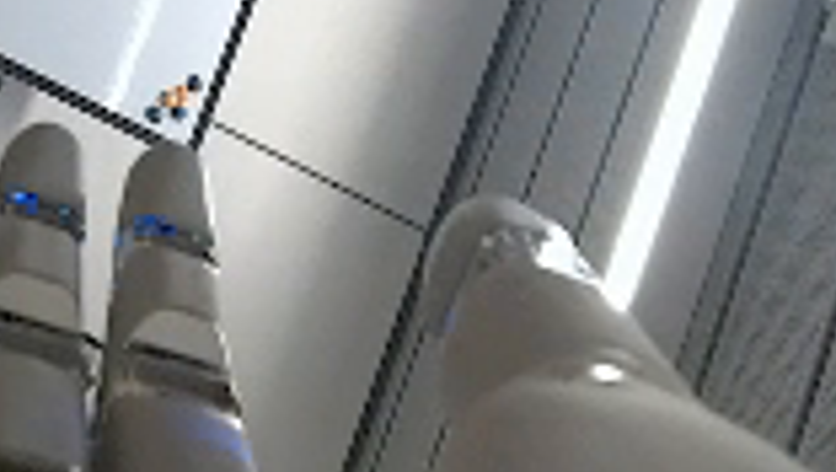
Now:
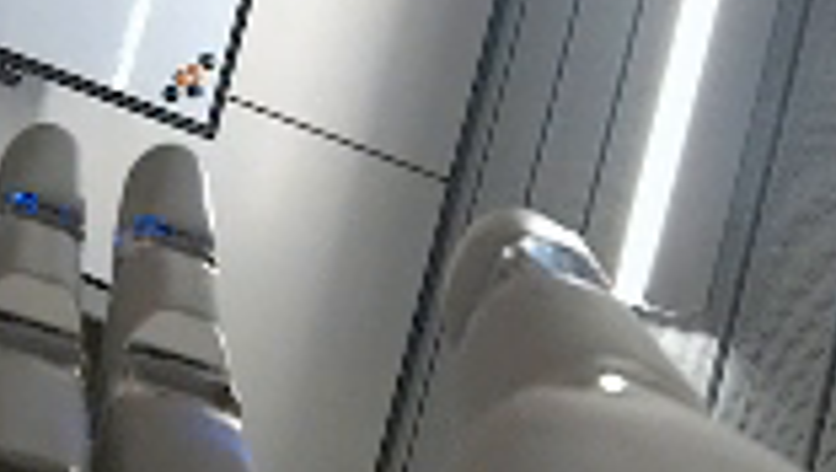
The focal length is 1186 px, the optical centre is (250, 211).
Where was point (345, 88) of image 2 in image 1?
[333, 126]
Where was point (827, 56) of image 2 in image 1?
[812, 150]
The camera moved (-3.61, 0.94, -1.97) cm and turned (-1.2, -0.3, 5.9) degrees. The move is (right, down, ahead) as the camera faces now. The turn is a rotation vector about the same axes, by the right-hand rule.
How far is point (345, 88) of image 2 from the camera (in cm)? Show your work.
Same point in image 1: (333, 126)
Lens distortion: small, but non-square pixels can throw off triangulation
Depth by eye ≈ 252.5 cm
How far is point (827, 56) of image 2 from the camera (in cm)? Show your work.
Same point in image 1: (812, 150)
Lens distortion: small, but non-square pixels can throw off triangulation
Depth by eye ≈ 184.2 cm
